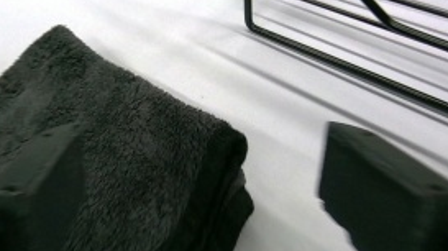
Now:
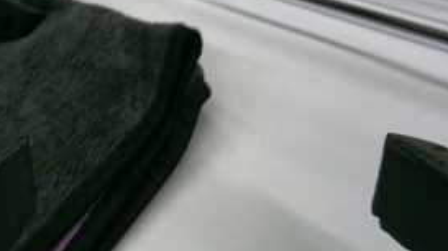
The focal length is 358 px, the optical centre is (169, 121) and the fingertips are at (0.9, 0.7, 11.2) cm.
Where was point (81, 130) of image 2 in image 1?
[98, 239]
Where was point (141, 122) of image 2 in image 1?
[170, 238]
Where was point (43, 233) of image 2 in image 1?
out of view
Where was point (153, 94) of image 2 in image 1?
[185, 203]
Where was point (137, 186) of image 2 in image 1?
out of view
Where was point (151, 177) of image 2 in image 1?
out of view
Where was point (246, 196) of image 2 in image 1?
out of view
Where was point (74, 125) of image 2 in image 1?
[90, 231]
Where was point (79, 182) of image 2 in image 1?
out of view
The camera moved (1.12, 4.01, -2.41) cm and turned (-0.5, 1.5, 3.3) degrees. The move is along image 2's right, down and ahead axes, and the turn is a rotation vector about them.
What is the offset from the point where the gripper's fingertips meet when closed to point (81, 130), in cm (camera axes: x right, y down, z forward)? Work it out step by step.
Same point in image 1: (98, 239)
Lens distortion: small
With the camera's turn undone = (98, 239) rotated by (0.5, -1.5, -3.3) degrees = (95, 240)
Disparity in y = 240 - 130 = 110 px
Pixels from centre = 240 - 121 = 119 px
Depth = (focal length * move down - pixels from centre * move ahead) / disparity = (358 * 4.01 - 119 * (-2.41)) / 110 = (1435.58 - (-286.79)) / 110 = 1722.37 / 110 = 15.7 cm
Right of the camera = (x - centre x) * depth / focal length = (81 - 169) * 15.7 / 358 = -3.9 cm
Down from the camera = (y - centre y) * depth / focal length = (130 - 121) * 15.7 / 358 = 0.4 cm
From the fingertips = (right, down, depth) - fingertips = (-3.9, 0.4, 15.7) - (0.9, 0.7, 11.2) = (-4.8, -0.3, 4.5) cm
Is that point where the fingertips would close? no
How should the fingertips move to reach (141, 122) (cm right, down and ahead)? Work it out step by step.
Same point in image 1: (170, 238)
Lens distortion: small
With the camera's turn undone = (170, 238) rotated by (0.5, -1.5, -3.3) degrees = (167, 235)
Disparity in y = 235 - 122 = 113 px
Pixels from centre = 235 - 121 = 114 px
Depth = (focal length * move down - pixels from centre * move ahead) / disparity = (358 * 4.01 - 114 * (-2.41)) / 113 = (1435.58 - (-274.74)) / 113 = 1710.32 / 113 = 15.1 cm
Right of the camera = (x - centre x) * depth / focal length = (141 - 169) * 15.1 / 358 = -1.2 cm
Down from the camera = (y - centre y) * depth / focal length = (122 - 121) * 15.1 / 358 = 0.0 cm
From the fingertips = (right, down, depth) - fingertips = (-1.2, 0.0, 15.1) - (0.9, 0.7, 11.2) = (-2.1, -0.7, 3.9) cm
Is that point where the fingertips would close? no
